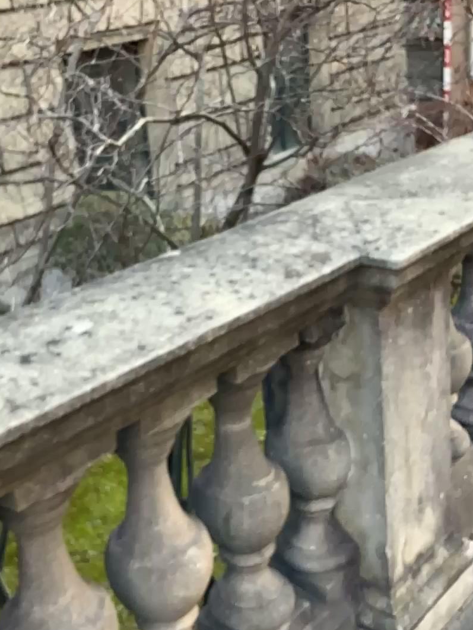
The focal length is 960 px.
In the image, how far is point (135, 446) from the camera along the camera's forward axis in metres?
1.63

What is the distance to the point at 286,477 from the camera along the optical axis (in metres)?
2.09

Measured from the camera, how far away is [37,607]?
59.7 inches

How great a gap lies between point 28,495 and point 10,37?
1362 mm

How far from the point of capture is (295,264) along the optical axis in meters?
1.70

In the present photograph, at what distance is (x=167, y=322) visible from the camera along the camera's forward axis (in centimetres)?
148

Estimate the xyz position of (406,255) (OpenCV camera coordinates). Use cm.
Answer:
(33, -11, 185)

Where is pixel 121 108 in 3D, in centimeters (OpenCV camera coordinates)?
(-26, -48, 222)

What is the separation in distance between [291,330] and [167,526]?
0.43 metres

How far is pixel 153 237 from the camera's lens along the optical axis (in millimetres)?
2448

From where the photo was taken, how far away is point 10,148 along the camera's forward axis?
2.31 m

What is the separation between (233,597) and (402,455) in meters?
0.50

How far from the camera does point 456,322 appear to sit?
100 inches

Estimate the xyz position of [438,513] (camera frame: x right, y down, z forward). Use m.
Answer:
(0.50, 0.49, 2.36)

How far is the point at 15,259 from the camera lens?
2.26 meters
